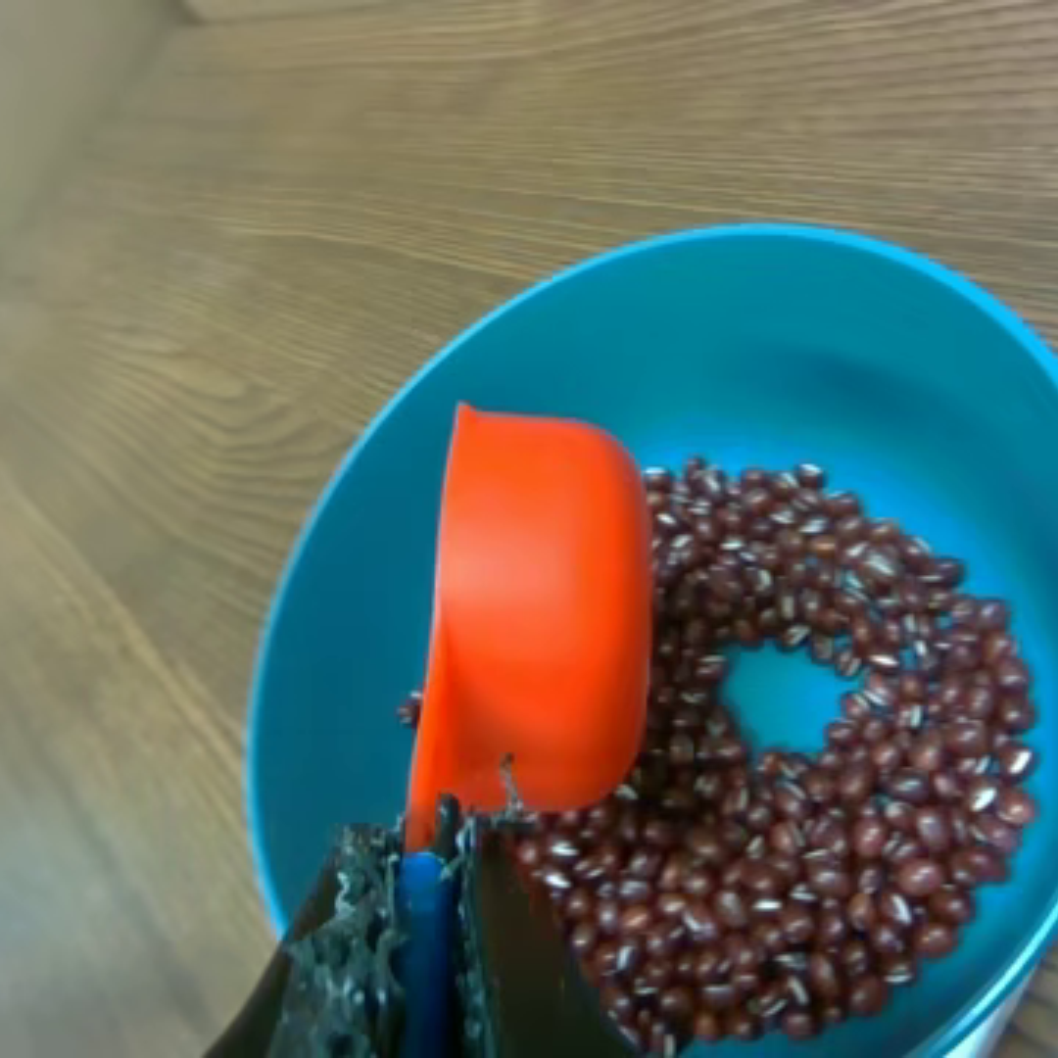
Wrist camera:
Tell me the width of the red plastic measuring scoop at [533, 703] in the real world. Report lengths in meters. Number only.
0.030

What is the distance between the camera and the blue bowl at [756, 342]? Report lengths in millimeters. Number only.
208

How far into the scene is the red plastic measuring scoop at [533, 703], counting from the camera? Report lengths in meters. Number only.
0.125

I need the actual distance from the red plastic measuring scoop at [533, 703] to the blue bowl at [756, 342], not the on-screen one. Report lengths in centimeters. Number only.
11.8

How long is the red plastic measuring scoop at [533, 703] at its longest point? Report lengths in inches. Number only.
2.2

